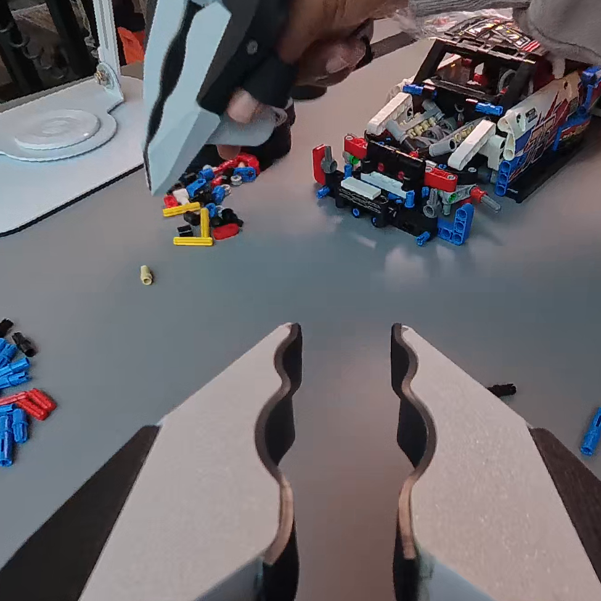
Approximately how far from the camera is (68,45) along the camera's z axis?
1.924 meters

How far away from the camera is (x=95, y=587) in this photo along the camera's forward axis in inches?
2.51

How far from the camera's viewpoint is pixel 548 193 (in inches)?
13.09

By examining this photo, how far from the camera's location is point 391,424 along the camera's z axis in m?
0.206

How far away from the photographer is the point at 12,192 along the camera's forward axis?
37.3 cm

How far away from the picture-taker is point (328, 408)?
21.5 cm

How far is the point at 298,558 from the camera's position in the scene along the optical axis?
16.6 cm
